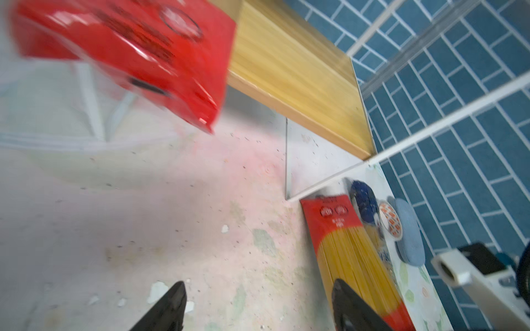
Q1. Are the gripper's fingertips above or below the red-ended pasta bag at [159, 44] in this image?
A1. below

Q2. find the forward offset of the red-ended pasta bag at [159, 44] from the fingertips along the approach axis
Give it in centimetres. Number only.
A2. 4.3

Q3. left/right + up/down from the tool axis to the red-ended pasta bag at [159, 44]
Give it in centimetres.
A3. 4.7 left, 10.1 up

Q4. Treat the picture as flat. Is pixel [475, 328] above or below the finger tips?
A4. below

